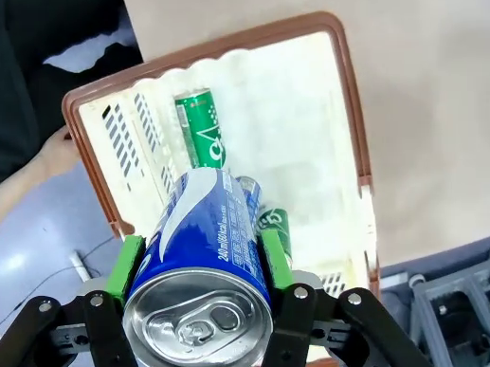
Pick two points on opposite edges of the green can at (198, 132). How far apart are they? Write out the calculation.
Actual size: about 4.7 cm
Endpoints: (184, 136), (219, 127)
Apparent size = sqrt((219 - 184)^2 + (136 - 127)^2) = 36 px
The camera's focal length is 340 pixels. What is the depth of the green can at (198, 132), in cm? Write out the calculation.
Distance = focal length * actual size / apparent size = 340 * 4.7 / 36 = 44.4 cm
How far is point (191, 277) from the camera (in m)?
0.10
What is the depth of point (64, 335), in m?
0.09
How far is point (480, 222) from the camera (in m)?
0.44
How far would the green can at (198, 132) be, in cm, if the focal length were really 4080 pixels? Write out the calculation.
Distance = focal length * actual size / apparent size = 4080 * 4.7 / 36 = 532.7 cm
